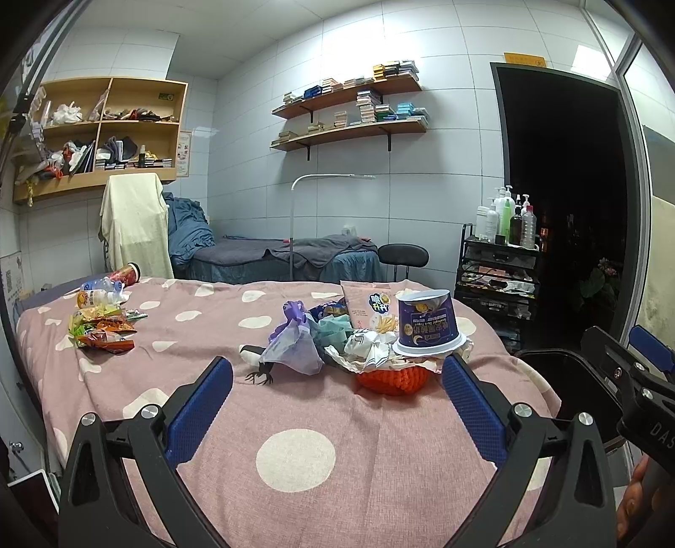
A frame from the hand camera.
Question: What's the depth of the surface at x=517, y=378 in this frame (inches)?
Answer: 10.0 in

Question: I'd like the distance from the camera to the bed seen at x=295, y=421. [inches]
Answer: 8.7 in

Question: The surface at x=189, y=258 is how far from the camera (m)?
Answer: 1.718 m

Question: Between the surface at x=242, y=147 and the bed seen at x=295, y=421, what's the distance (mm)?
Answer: 2762 mm

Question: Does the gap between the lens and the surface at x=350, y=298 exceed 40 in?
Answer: No

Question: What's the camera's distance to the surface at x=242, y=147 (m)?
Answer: 2.299 m

